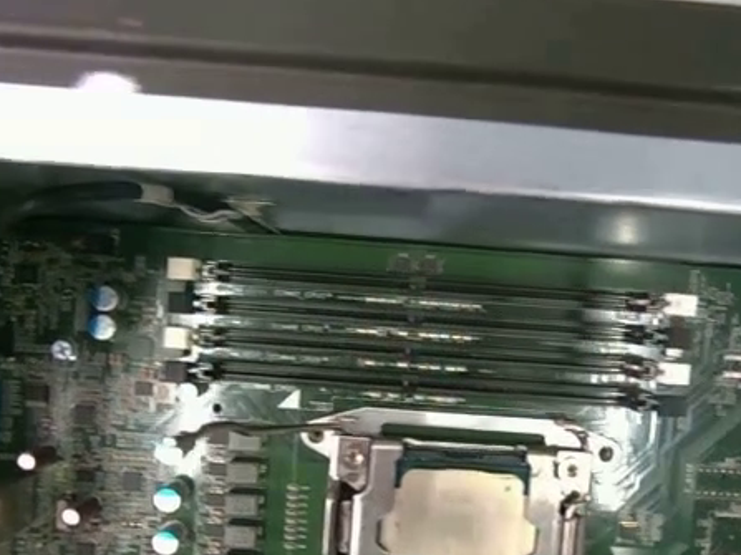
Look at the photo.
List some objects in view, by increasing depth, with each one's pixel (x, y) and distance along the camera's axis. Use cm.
- cylindrical capacitor: [105, 299]; 20.3 cm
- cylindrical capacitor: [73, 514]; 20.3 cm
- cylindrical capacitor: [100, 327]; 20.4 cm
- cylindrical capacitor: [168, 499]; 20.7 cm

